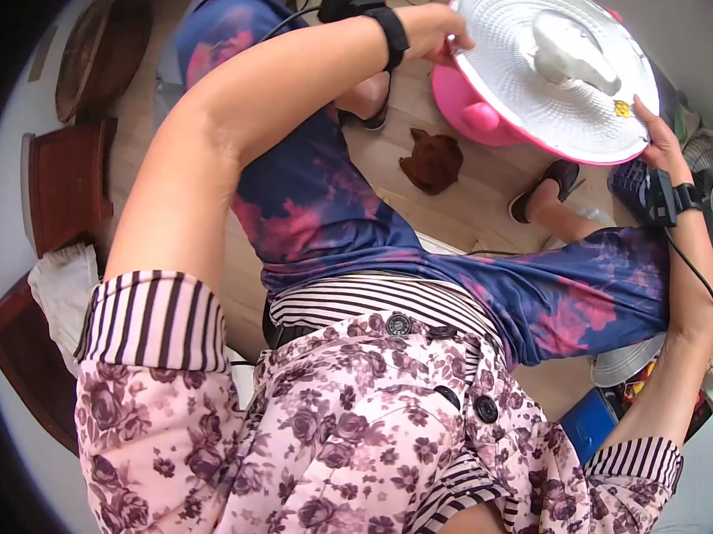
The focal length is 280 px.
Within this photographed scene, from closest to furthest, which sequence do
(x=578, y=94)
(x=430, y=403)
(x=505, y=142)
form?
(x=430, y=403) < (x=578, y=94) < (x=505, y=142)

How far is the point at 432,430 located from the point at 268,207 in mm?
241

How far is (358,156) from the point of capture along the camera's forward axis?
0.61 metres

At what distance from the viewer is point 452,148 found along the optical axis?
0.54m

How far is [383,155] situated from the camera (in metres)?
0.61

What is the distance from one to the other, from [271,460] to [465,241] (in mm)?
679

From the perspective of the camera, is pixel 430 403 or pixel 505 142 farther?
pixel 505 142

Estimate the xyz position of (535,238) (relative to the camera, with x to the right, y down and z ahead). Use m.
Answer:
(0.469, -0.077, 0.613)

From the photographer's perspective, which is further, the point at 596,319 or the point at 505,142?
the point at 505,142

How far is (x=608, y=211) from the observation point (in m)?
0.52

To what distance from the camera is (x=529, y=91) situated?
0.27 m

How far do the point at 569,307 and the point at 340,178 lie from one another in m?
0.34

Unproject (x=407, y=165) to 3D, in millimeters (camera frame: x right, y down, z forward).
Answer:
(115, -239, 606)

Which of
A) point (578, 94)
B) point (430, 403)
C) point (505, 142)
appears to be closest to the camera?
point (430, 403)

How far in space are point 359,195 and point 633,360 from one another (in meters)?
0.91

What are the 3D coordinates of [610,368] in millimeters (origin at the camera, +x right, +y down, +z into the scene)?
(729, 308, 503)

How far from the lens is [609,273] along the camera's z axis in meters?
0.25

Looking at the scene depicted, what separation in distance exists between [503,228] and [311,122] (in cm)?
56.3

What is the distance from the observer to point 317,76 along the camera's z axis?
0.549 feet

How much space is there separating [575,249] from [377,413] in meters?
0.41

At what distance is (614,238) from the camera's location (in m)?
0.27

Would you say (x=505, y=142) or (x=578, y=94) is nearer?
(x=578, y=94)

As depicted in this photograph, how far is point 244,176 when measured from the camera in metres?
0.23
